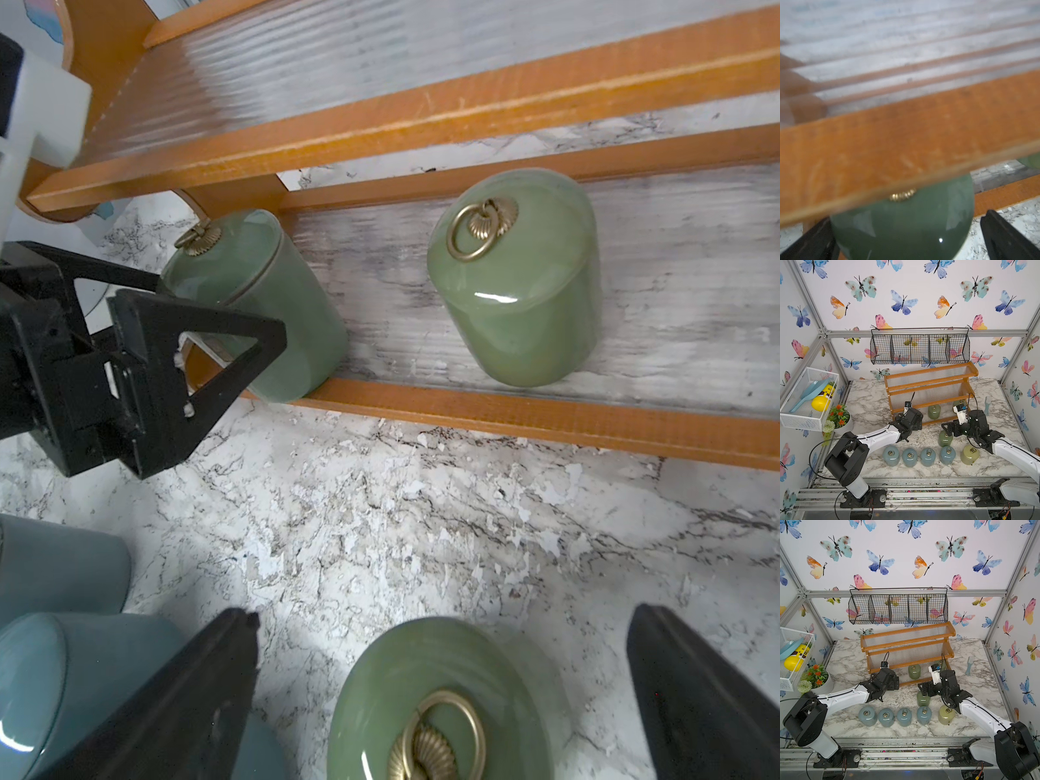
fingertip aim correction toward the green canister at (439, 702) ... Right: 0.2 cm, down: 3.6 cm.
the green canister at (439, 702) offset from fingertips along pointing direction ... 0.8 cm.
